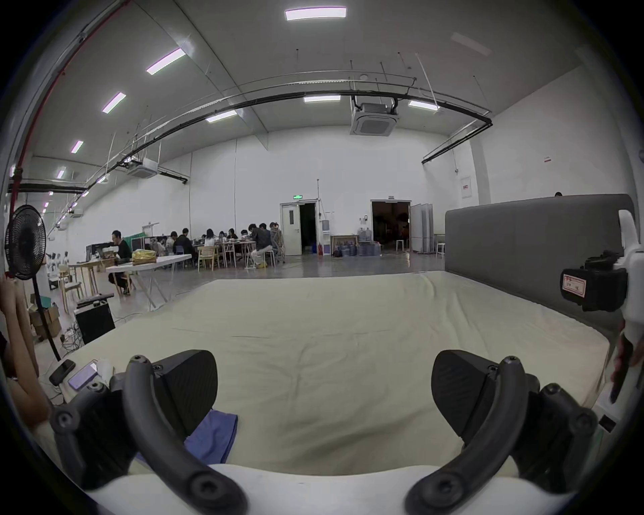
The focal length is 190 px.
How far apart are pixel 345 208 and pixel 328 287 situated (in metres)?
6.321

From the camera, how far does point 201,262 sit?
525.8 centimetres

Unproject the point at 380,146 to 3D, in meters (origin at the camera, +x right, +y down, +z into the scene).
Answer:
(2.386, -4.542, 6.711)

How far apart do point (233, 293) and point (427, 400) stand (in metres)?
1.144

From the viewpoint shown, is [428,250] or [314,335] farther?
[428,250]

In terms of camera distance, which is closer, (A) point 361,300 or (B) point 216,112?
(A) point 361,300

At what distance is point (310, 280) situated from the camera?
1.413 m

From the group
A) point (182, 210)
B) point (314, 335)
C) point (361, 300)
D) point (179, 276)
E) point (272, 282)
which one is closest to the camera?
point (314, 335)

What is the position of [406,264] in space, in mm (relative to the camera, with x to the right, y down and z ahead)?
(2248, 179, 4774)

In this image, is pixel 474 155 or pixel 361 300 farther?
pixel 474 155

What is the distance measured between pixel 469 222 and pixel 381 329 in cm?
105.4

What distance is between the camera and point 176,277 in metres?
3.985

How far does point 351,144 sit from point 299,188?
2809mm

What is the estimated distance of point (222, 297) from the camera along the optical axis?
3.370ft

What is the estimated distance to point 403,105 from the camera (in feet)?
15.999

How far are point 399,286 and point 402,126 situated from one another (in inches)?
324.62

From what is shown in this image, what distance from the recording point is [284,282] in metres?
1.381

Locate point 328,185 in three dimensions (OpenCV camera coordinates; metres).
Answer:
(0.240, -2.780, 7.023)

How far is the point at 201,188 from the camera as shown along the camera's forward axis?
280.08 inches

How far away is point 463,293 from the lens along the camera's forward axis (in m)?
0.849

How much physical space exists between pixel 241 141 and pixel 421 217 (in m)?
7.906

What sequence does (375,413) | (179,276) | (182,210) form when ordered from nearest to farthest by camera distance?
(375,413) → (179,276) → (182,210)

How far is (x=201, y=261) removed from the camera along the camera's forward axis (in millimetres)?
5247
